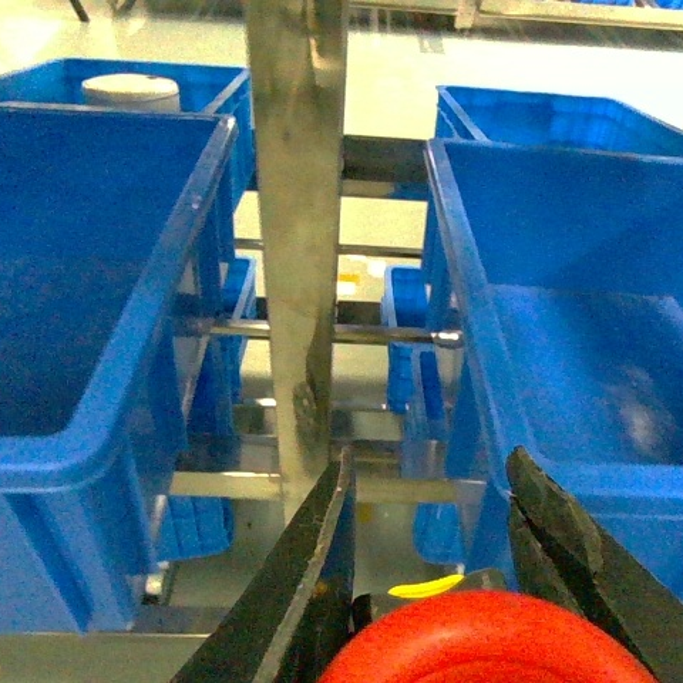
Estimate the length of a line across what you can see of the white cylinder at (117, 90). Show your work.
Actual size: about 13.6 cm
Edges: (83, 88), (178, 95)
Size in pixels = sqrt((178 - 83)^2 + (95 - 88)^2) = 95 px
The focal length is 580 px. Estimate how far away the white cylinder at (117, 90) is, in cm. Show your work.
Depth = focal length * actual size / size in pixels = 580 * 13.6 / 95 = 83.0 cm
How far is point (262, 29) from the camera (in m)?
0.213
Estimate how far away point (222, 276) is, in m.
0.626
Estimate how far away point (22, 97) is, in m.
0.825
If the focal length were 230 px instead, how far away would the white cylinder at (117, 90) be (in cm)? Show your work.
Depth = focal length * actual size / size in pixels = 230 * 13.6 / 95 = 32.9 cm
